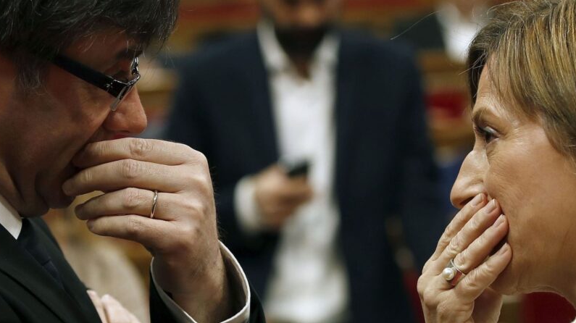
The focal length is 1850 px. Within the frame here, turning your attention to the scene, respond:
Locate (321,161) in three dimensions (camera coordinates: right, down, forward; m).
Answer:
(0.13, 0.00, 7.33)

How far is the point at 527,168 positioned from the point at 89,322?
32.0 inches

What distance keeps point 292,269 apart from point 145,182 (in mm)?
3995

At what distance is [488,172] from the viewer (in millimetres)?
3262

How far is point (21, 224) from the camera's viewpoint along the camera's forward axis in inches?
129

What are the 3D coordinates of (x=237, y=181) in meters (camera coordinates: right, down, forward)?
(-0.20, 0.08, 7.21)

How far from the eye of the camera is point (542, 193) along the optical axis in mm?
3063

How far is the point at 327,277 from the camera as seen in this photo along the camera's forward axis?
714cm

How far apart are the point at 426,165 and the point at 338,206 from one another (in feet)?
1.31

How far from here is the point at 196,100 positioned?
7.34 meters

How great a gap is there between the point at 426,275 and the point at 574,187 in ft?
1.89

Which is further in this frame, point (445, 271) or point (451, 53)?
point (451, 53)

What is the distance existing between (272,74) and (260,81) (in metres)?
0.14

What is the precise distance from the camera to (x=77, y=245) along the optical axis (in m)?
6.58

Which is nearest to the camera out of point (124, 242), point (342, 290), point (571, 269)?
point (571, 269)

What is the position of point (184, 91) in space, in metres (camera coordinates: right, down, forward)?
(-0.41, -0.28, 7.40)

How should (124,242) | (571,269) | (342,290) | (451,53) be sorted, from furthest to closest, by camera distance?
1. (451,53)
2. (124,242)
3. (342,290)
4. (571,269)

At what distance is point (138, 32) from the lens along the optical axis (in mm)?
3130

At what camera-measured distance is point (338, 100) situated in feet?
24.0

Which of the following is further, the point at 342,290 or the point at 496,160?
the point at 342,290

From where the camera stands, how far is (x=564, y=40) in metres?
3.07

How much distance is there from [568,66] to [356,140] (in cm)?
419
